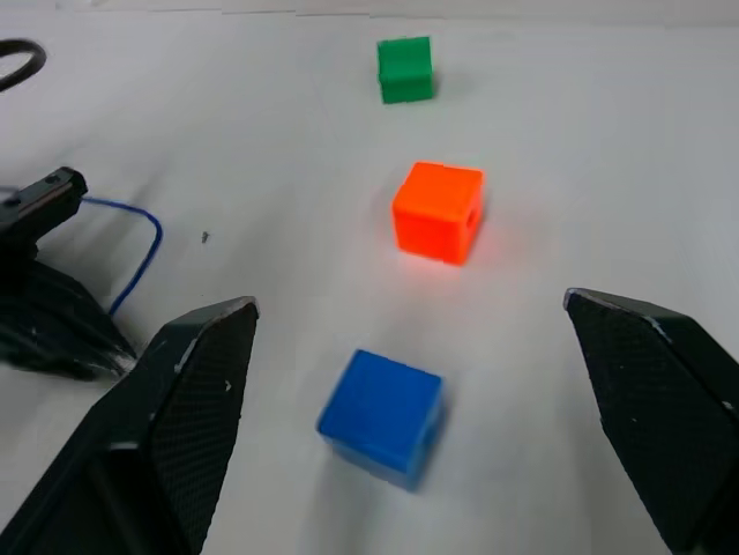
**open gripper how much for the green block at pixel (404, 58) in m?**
Probably around 0.029m.

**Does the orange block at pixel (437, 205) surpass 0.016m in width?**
Yep.

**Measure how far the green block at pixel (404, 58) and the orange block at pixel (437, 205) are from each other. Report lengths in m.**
Around 0.124m, point to point.

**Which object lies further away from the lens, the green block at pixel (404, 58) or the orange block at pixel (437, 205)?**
The green block, I'd say.

